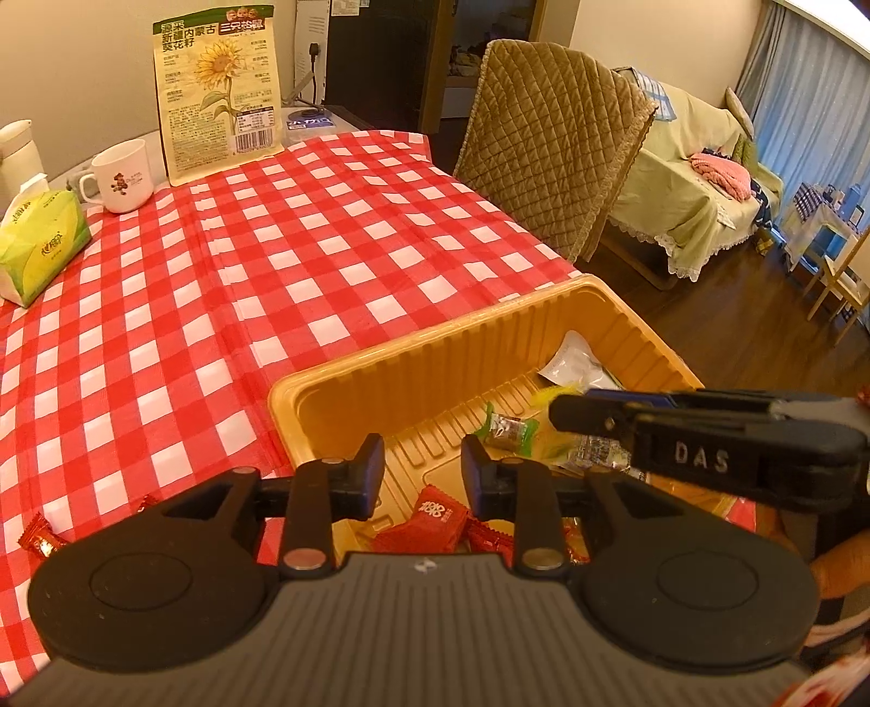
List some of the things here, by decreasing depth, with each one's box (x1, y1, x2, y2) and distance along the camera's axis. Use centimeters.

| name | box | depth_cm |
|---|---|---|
| pink blanket | [690, 153, 753, 201] | 198.0 |
| green sofa | [610, 85, 784, 281] | 155.1 |
| brown quilted chair | [455, 40, 656, 263] | 78.0 |
| sunflower seed bag | [153, 5, 282, 186] | 45.5 |
| white mug | [79, 139, 154, 214] | 38.3 |
| orange plastic basket | [269, 275, 701, 556] | 27.3 |
| green candy wrapper | [475, 402, 539, 456] | 27.3 |
| red candy wrapper | [466, 518, 514, 567] | 22.0 |
| red candy wrapper | [371, 485, 469, 554] | 20.9 |

